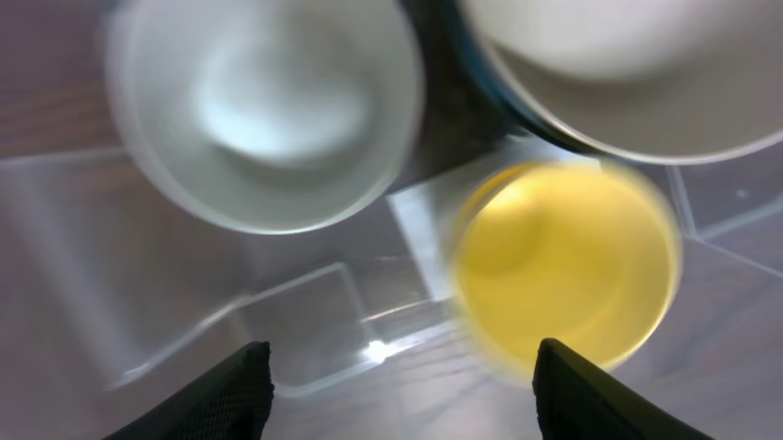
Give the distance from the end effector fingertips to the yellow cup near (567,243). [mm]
118 mm.
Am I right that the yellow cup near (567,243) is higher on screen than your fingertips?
Yes.
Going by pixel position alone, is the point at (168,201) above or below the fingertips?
Above.
